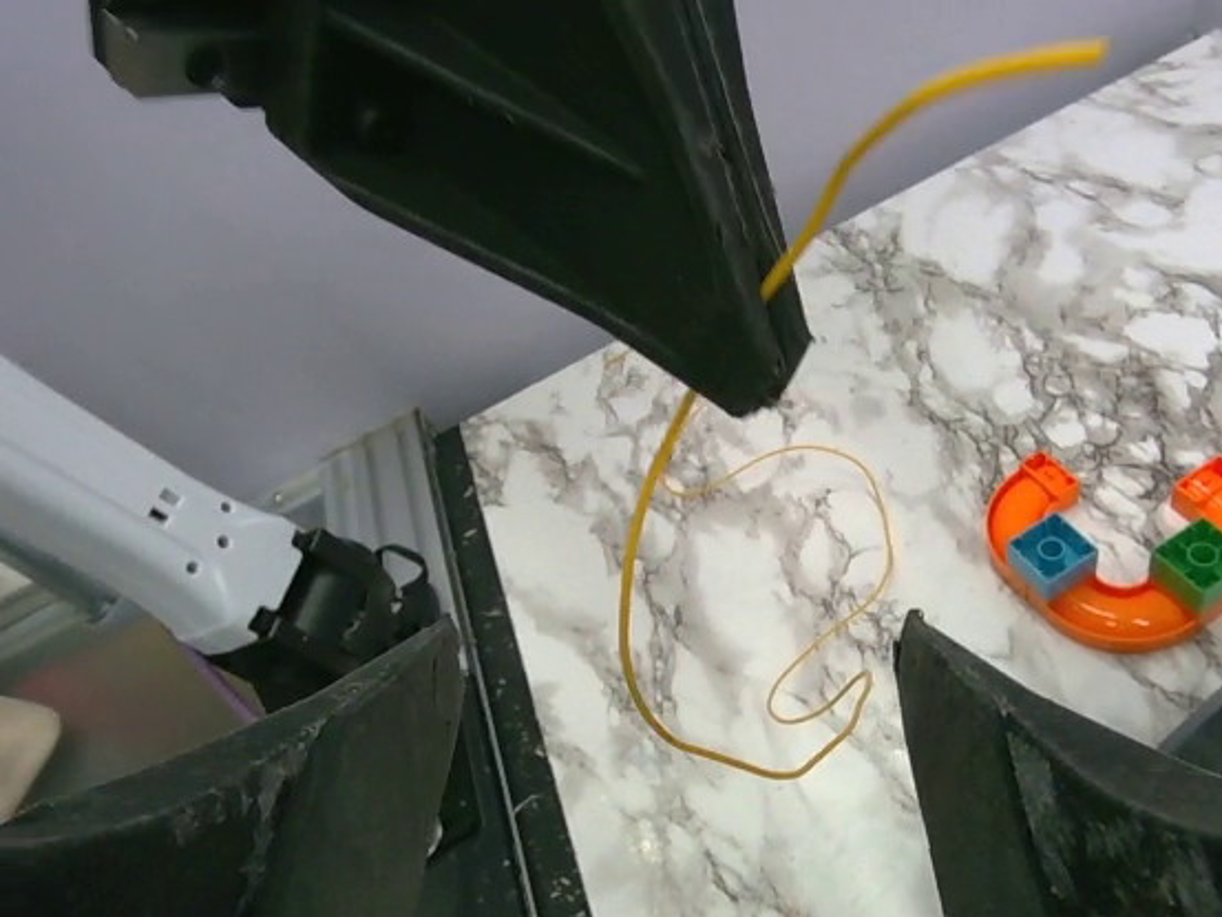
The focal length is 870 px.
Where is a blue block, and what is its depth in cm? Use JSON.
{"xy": [1048, 553], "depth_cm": 44.5}
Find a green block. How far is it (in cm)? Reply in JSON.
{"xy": [1201, 564], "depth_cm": 40.3}
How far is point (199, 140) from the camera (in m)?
0.548
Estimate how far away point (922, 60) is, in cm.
67.8
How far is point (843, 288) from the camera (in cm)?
66.0
